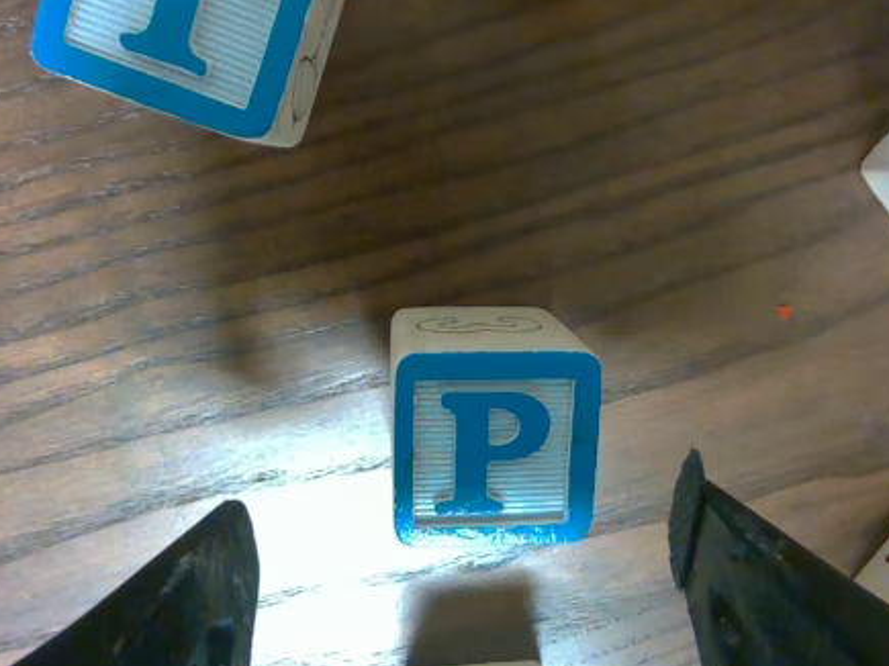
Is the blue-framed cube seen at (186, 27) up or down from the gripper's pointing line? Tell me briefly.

Move the gripper up.

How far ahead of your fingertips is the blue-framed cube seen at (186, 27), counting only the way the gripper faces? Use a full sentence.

The fingertips would draw even with the blue-framed cube seen at (186, 27) after a forward move of 14 millimeters.

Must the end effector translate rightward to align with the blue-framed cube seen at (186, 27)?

No

